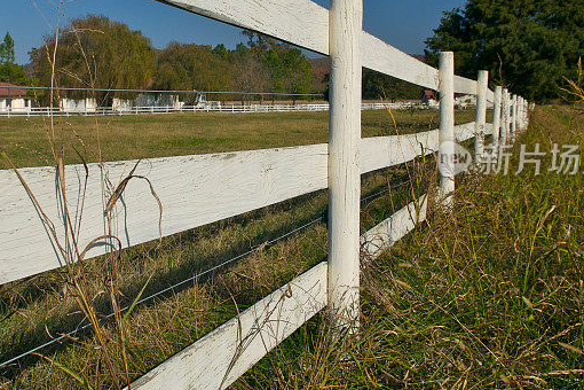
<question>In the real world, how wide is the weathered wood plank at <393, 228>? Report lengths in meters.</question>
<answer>0.12 meters or so.</answer>
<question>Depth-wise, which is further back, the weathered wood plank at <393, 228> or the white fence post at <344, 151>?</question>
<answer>I think the weathered wood plank.</answer>
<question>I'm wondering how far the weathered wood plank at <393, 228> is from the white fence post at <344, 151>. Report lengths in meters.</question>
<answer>approx 0.82 meters</answer>
